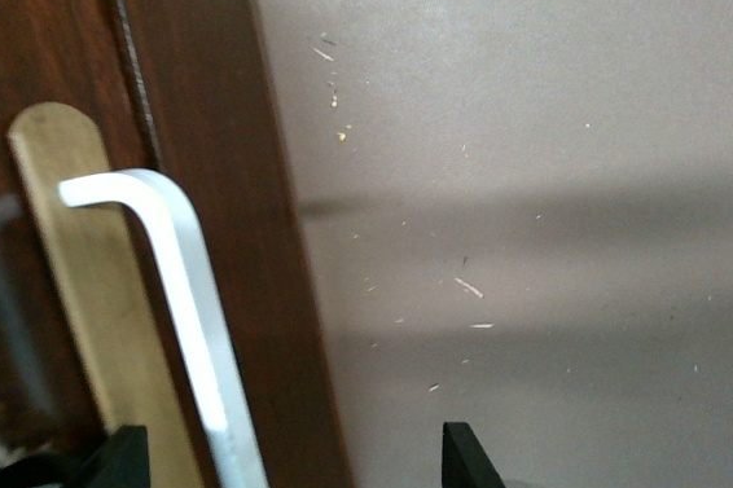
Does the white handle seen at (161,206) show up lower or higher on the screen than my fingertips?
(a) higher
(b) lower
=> a
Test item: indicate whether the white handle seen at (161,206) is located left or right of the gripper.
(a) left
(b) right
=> a
